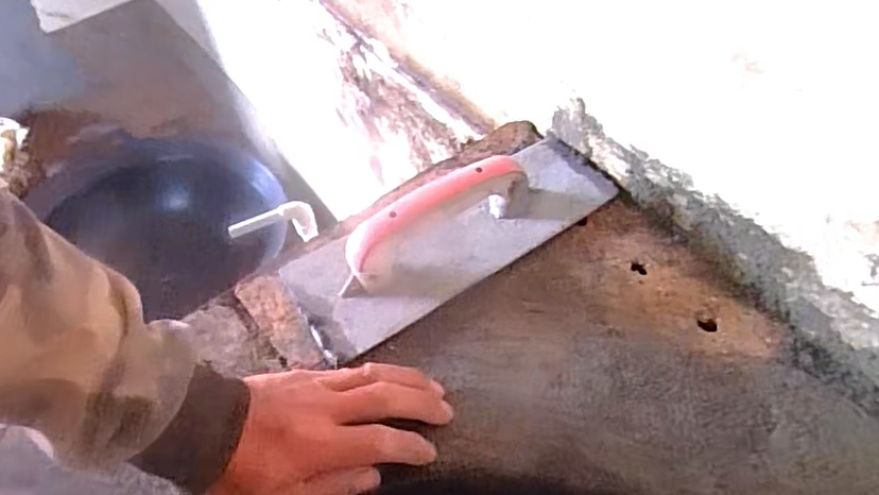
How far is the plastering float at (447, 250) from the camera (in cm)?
51.2
